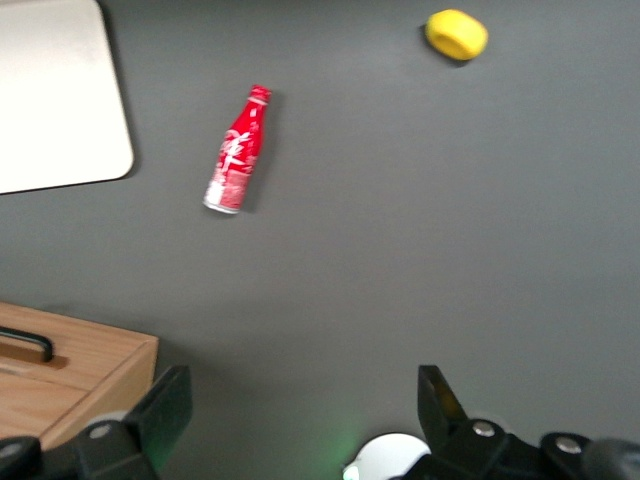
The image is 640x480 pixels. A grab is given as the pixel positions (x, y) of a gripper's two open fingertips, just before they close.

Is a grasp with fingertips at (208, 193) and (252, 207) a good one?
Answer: No

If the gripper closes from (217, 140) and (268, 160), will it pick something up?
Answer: Yes

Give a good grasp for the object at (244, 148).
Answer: [[221, 141], [264, 158]]

